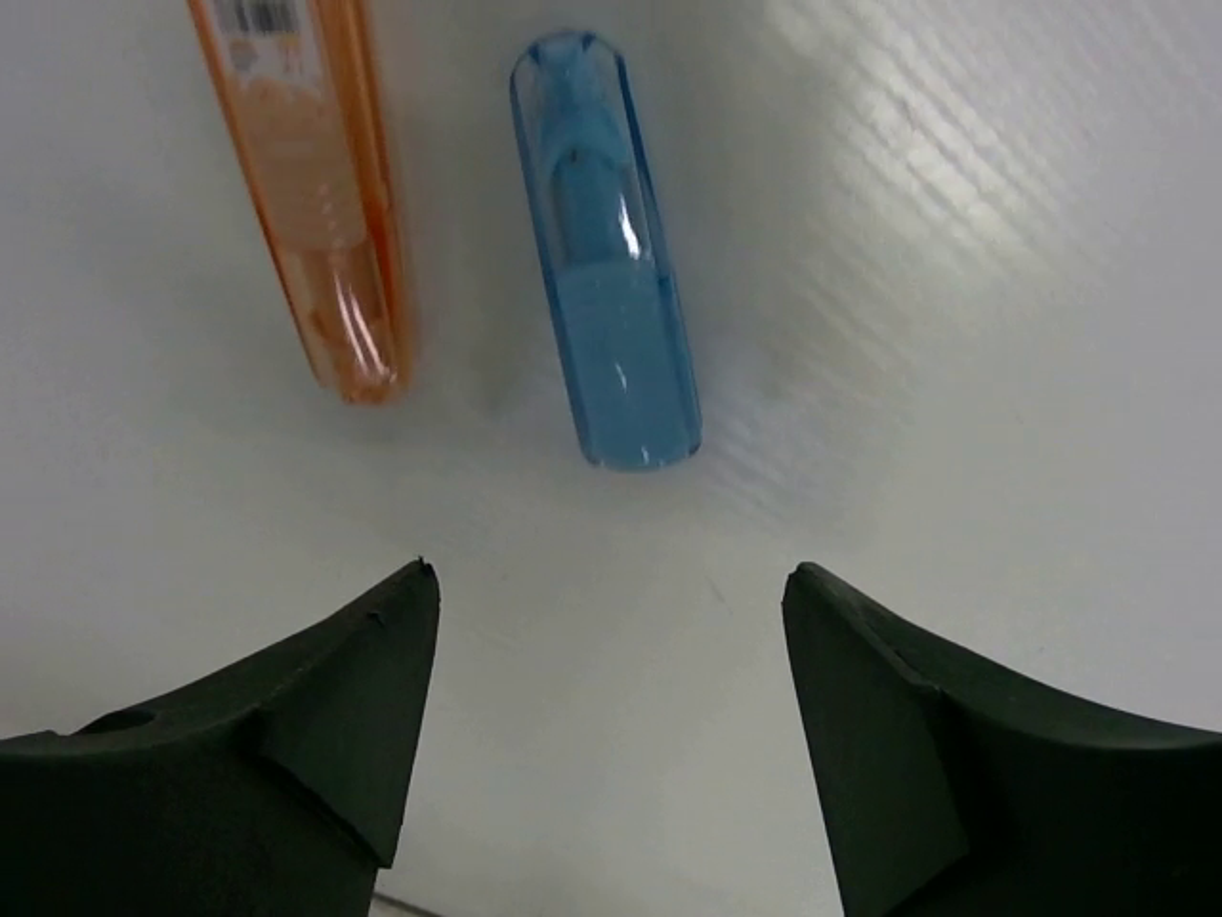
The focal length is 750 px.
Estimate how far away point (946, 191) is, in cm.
13.7
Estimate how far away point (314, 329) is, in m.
0.15
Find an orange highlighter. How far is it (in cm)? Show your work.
Position in the image: (316, 211)
Edge pixels: (257, 210), (390, 168)
Span in pixels = √((390 - 257)² + (210 - 168)²) = 139 px
Actual span ≈ 2.5 cm
Distance from the camera = focal length · actual span / span in pixels = 750 · 2.5 / 139 = 13.5 cm
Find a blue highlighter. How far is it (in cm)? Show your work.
Position in the image: (611, 287)
Edge pixels: (541, 264), (663, 238)
Span in pixels = √((663 - 541)² + (264 - 238)²) = 125 px
Actual span ≈ 2.3 cm
Distance from the camera = focal length · actual span / span in pixels = 750 · 2.3 / 125 = 13.8 cm
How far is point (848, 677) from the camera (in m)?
0.11
